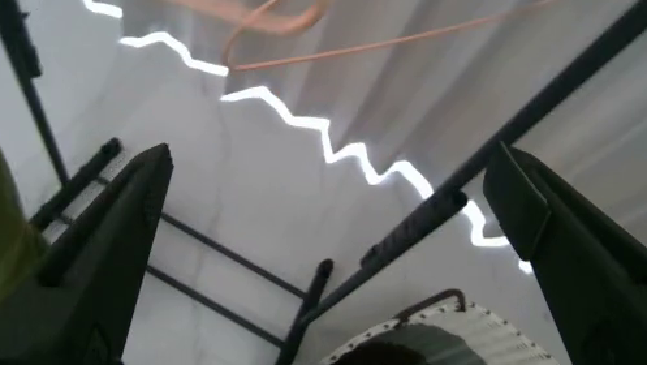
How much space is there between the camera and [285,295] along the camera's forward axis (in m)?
1.162

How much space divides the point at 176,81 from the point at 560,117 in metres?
1.166

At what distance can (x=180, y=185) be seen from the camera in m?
1.217

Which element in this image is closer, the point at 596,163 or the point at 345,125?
the point at 596,163

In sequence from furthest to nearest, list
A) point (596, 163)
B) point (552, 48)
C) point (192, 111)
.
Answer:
point (192, 111)
point (596, 163)
point (552, 48)

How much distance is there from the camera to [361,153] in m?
1.465

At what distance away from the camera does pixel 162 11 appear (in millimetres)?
1378

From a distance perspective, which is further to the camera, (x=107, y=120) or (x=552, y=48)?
(x=107, y=120)

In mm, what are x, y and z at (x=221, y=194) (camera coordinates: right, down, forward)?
(-308, 37, 1250)

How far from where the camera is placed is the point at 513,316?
136.5cm

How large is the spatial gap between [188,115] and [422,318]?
964 millimetres

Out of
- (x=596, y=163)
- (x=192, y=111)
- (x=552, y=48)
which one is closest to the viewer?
(x=552, y=48)

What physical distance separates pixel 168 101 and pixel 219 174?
31.7 cm

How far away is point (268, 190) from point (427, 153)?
52.3 centimetres

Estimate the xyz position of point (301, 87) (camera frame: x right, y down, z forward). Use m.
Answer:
(-0.075, -0.309, 1.359)

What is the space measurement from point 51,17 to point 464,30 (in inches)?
53.10

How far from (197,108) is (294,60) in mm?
385

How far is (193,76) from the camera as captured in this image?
4.703ft

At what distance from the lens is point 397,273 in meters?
1.309

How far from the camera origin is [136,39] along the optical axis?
56.33 inches

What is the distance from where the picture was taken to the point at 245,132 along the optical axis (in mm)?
1385

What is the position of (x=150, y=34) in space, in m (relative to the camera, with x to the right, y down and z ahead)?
(-0.618, -0.527, 1.434)

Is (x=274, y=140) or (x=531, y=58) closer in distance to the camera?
(x=531, y=58)
